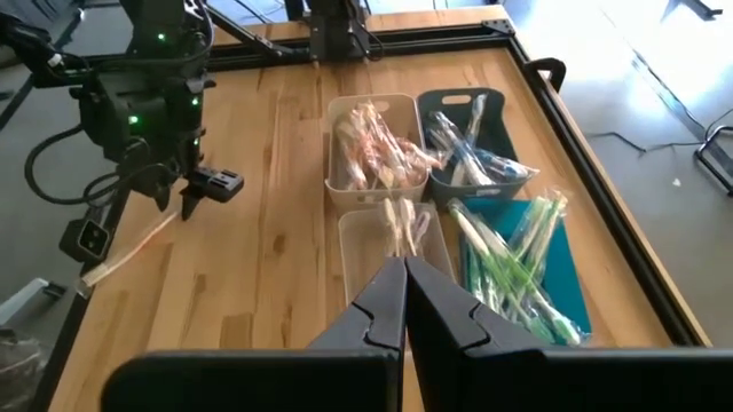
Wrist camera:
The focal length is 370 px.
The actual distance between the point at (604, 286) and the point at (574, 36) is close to 246.1 cm.
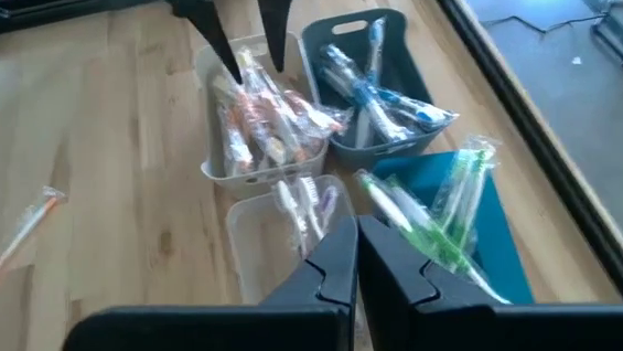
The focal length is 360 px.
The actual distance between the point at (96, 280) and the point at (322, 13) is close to 49.6 cm.
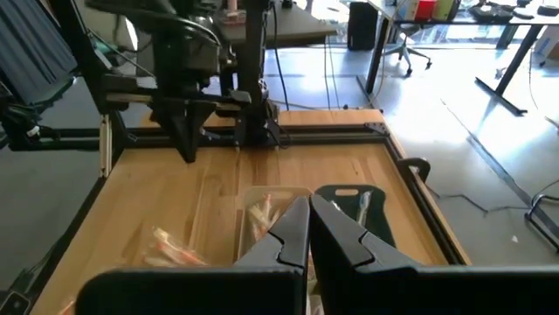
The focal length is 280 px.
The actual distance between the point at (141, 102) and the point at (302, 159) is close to 47.4 cm.
